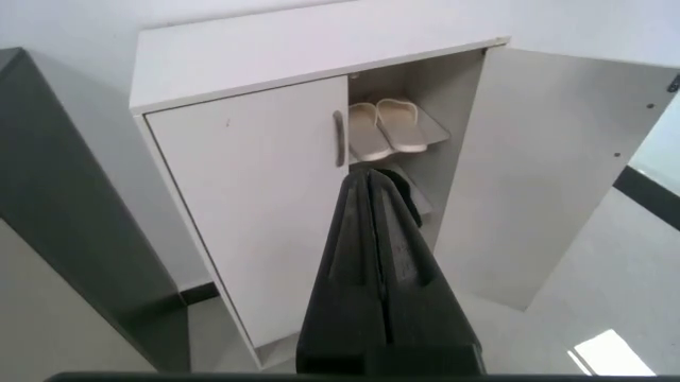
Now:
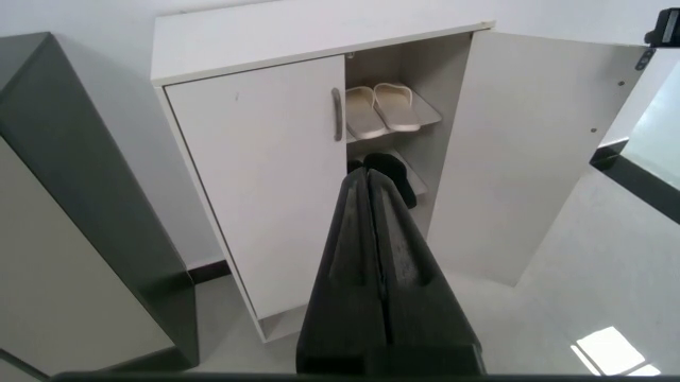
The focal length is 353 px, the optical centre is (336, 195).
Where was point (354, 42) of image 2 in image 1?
[358, 62]
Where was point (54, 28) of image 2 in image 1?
[27, 43]
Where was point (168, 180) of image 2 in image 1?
[157, 201]
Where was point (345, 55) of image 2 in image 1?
[348, 76]
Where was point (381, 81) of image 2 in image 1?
[385, 95]
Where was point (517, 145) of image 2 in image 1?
[532, 168]
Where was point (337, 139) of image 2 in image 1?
[339, 165]
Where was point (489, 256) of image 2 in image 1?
[498, 279]
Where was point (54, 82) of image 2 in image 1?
[26, 103]
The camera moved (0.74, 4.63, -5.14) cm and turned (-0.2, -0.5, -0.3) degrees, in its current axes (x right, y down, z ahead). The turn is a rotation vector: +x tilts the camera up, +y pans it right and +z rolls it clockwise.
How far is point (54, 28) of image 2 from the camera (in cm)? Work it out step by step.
In image 1: (27, 43)
Lens distortion: small
With the camera's turn undone = (27, 43) rotated by (0.2, 0.5, 0.3) degrees = (33, 41)
Parallax in x = 33 - 54 = -21 px
Pixels from centre = 33 - 336 = -303 px
Depth = (focal length * move right - pixels from centre * move ahead) / parallax = (353 * 0.74 - (-303) * (-5.14)) / (-21) = (261.22 - 1557.42) / (-21) = -1296.2 / (-21) = 61.7 cm
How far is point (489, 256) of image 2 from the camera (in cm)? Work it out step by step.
In image 1: (498, 279)
Lens distortion: small
With the camera's turn undone = (498, 279) rotated by (0.2, 0.5, 0.3) degrees = (501, 279)
Parallax in y = 279 - 256 = 23 px
Pixels from centre = 279 - 195 = 84 px
Depth = (focal length * move down - pixels from centre * move ahead) / parallax = (353 * 4.63 - 84 * (-5.14)) / 23 = (1634.39 - (-431.76)) / 23 = 2066.15 / 23 = 89.8 cm
